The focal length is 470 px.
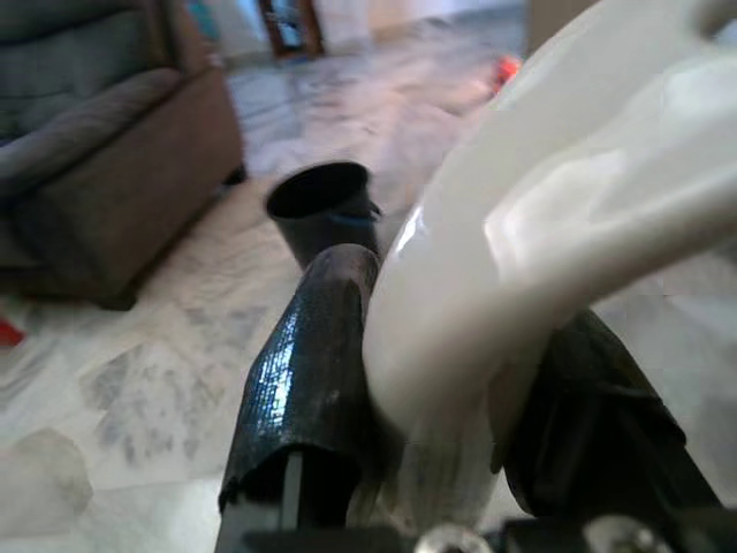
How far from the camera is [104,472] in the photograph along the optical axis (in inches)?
39.67

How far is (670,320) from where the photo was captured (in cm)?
94.5

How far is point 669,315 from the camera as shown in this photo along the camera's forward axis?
3.132 ft

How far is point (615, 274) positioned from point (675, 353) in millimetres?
1019

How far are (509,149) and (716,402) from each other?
3.272 ft

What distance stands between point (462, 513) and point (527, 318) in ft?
0.124

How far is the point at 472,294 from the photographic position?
6.4cm

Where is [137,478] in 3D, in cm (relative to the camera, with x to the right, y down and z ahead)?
(-48.2, 43.6, 97.5)

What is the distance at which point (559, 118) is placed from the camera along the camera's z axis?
0.060 metres

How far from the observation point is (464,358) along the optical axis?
0.067 metres

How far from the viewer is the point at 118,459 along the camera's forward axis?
1025 millimetres

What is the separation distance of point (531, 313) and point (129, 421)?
4.069 ft

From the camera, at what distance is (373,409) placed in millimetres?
67

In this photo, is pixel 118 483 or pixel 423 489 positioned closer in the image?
pixel 423 489

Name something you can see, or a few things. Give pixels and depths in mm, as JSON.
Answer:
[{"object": "dustpan handle", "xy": [553, 219], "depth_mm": 58}]

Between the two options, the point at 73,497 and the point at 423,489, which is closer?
the point at 423,489

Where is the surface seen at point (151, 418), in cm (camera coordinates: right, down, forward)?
(-50.5, 34.7, 108.8)

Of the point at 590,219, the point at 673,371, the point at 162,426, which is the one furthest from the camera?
the point at 162,426
